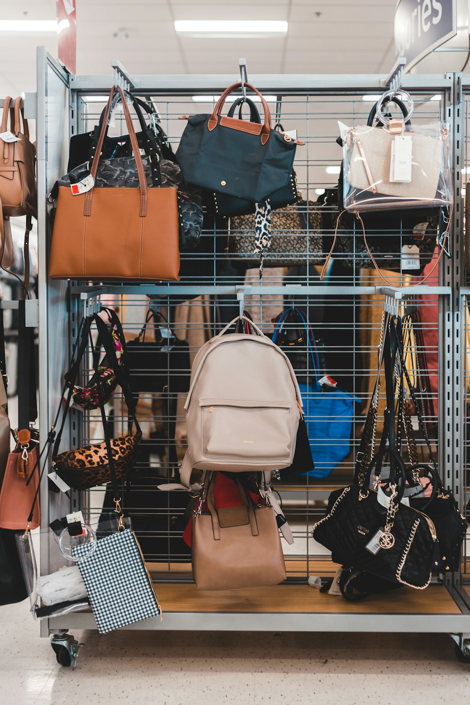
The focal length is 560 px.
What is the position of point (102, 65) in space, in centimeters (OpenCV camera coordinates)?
(-141, -306, 596)

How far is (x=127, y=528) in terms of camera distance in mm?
2018

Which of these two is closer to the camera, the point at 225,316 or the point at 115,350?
the point at 115,350

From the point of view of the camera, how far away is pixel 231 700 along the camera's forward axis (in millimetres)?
1890

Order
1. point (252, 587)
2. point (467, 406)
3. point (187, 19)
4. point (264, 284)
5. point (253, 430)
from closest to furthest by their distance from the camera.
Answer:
point (253, 430) < point (252, 587) < point (467, 406) < point (264, 284) < point (187, 19)

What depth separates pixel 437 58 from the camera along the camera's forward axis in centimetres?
295

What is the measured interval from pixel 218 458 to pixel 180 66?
5365mm

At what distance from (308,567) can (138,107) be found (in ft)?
6.40

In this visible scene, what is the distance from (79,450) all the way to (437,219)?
1.72 meters

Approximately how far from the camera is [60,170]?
2191 millimetres

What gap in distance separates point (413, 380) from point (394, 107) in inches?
92.3

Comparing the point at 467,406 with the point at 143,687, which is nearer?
the point at 143,687

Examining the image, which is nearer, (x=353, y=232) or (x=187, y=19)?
(x=353, y=232)

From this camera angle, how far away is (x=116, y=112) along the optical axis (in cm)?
232

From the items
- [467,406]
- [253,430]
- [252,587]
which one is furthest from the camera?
[467,406]

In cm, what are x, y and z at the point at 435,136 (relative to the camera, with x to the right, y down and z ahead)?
(74, -80, 208)

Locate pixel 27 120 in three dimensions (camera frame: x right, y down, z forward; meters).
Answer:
(-0.79, -0.89, 2.14)

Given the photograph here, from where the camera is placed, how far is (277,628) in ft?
6.72

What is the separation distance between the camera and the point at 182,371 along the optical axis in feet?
11.1

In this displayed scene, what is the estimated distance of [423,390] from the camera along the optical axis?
3.26 meters

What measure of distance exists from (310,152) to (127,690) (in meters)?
7.41

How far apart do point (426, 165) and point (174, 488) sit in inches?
58.9

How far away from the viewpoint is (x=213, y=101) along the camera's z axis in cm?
225
